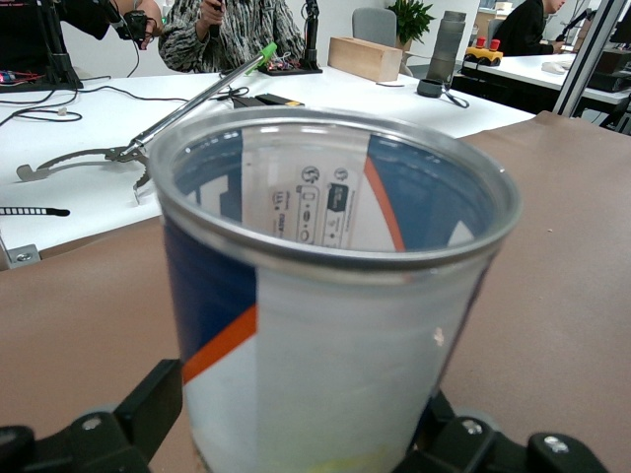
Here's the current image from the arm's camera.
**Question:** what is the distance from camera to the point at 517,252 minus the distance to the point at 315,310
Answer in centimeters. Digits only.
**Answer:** 36.1

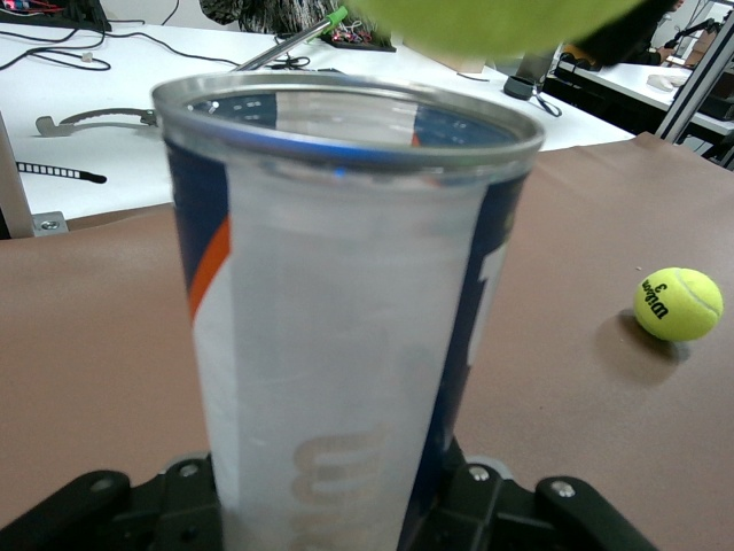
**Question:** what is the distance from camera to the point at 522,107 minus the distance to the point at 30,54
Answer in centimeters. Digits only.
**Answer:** 36.6

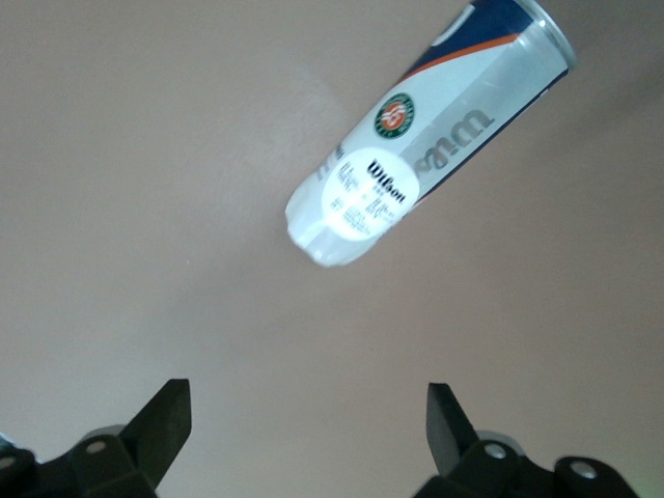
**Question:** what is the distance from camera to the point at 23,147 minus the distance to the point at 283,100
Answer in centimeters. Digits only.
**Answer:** 6.7

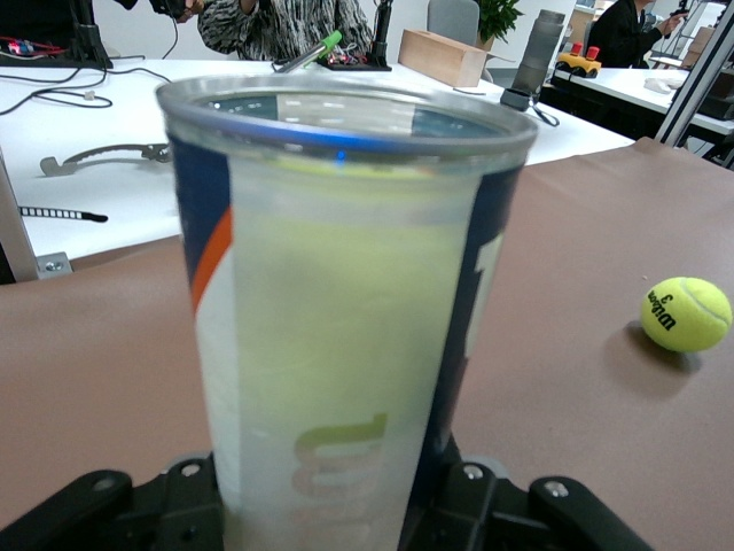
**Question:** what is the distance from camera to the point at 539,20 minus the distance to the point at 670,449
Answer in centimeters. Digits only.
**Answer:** 75.5

